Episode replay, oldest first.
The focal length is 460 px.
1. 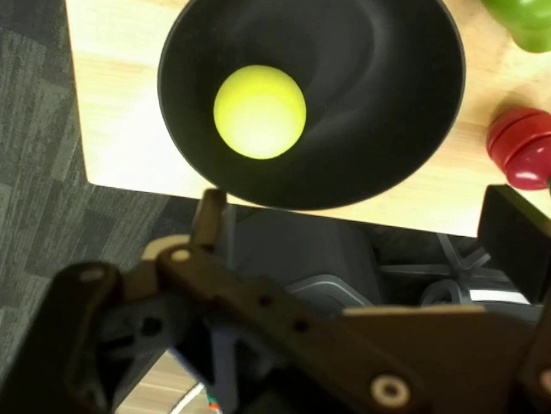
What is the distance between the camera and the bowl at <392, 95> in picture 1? 29.9 centimeters
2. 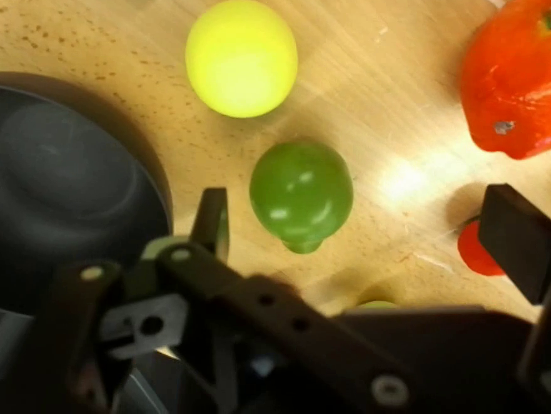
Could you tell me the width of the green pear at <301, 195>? 6.2 centimeters
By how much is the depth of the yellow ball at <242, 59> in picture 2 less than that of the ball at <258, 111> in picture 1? 5.9 centimeters
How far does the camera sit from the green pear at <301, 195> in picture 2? 25.4 centimeters
